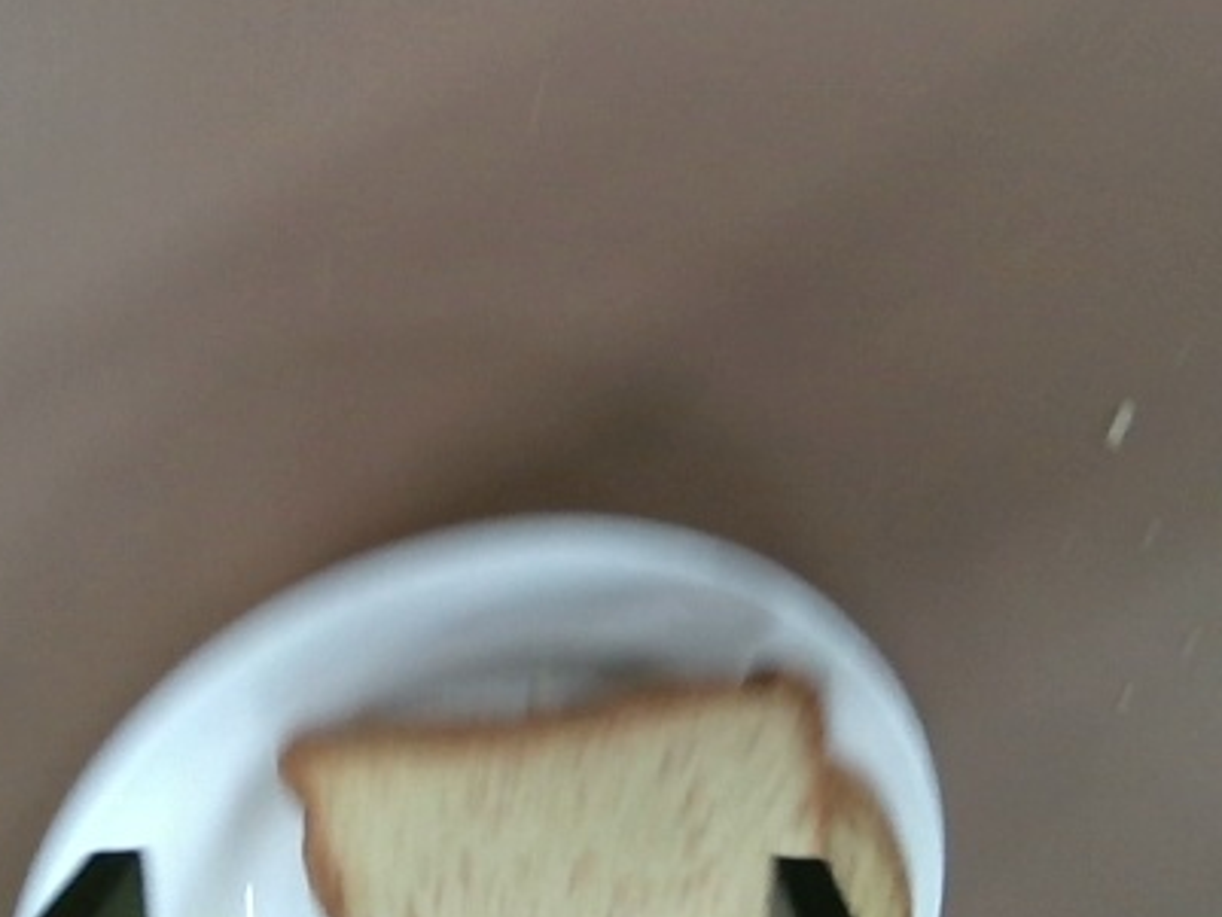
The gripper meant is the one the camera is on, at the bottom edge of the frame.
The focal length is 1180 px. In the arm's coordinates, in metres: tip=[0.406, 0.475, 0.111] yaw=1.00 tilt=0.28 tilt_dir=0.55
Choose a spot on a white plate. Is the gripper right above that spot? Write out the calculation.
White plate: pixel (489, 616)
Where the gripper would land: (383, 650)
Offset right in the picture ≈ 0.022 m
Offset up in the picture ≈ 0.006 m
Picture right, in the arm's axes = (cos(yaw), sin(yaw)) = (cos(1.00), sin(1.00)) = (0.540, 0.841)
Picture up, in the arm's axes = (-sin(yaw), cos(yaw)) = (-0.841, 0.540)
Move = offset right × picture right + offset up × picture up = 0.022 × (0.540, 0.841) + 0.006 × (-0.841, 0.540) = (0.007, 0.022) m
New position = tip + move = (0.406, 0.475) + (0.007, 0.022) = (0.413, 0.497) m
Length of the move = √(0.007² + 0.022²) = 0.023 m
Lined up (within 0.02 m)? 0.023 ≥ 0.02, so no
